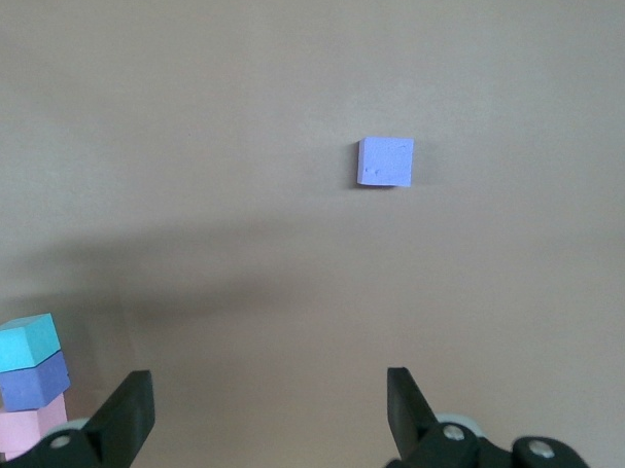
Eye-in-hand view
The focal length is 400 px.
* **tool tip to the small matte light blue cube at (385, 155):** 38.2 centimetres
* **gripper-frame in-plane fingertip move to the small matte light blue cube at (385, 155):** 12.3 centimetres right, 11.1 centimetres up
